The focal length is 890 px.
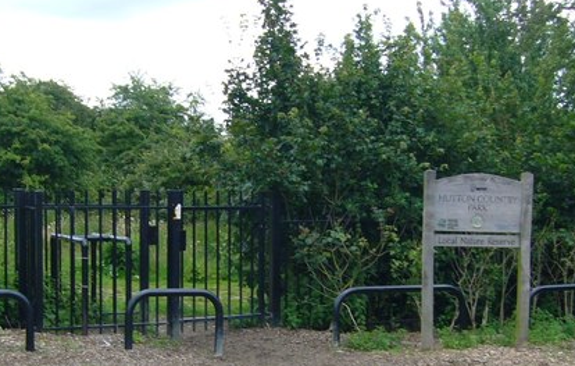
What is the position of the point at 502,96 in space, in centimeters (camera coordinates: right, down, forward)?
(337, -135, 1434)

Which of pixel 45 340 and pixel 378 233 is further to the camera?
pixel 378 233

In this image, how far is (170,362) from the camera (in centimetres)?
826

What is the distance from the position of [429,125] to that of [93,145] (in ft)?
68.3

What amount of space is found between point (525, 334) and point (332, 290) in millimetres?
2475

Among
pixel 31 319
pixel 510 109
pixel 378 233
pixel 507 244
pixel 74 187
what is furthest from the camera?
pixel 74 187

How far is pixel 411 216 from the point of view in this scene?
11.6 metres

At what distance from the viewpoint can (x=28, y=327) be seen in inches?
320

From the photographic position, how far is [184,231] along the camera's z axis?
32.9 ft

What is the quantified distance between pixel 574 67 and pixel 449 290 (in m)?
5.82

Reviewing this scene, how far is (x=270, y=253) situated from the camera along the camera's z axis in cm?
1099

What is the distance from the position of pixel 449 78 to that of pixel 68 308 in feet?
20.2

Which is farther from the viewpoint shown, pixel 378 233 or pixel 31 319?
pixel 378 233

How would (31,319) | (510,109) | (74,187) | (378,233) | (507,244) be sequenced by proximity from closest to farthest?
(31,319) < (507,244) < (378,233) < (510,109) < (74,187)

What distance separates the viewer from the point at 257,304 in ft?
36.6

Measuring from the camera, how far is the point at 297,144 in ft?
36.2

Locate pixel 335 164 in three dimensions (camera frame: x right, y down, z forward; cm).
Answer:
(59, -22, 1118)

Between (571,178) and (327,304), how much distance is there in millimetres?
4093

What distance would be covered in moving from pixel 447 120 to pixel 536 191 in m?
1.67

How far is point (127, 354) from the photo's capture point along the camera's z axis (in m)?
8.43

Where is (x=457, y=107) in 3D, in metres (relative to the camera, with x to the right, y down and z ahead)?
(2.28, -1.01, 12.21)

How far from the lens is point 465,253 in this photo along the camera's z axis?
11.4 m

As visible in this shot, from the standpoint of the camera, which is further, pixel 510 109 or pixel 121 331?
pixel 510 109
